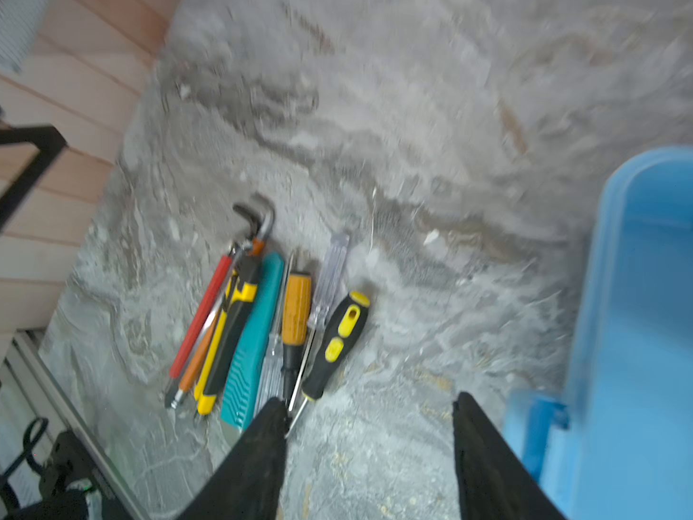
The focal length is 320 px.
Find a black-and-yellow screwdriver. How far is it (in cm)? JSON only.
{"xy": [351, 313], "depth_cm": 24.0}
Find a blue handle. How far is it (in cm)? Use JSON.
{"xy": [239, 395], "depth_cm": 27.6}
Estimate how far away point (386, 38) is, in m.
0.301
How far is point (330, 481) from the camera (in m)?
0.241
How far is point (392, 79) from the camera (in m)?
0.289
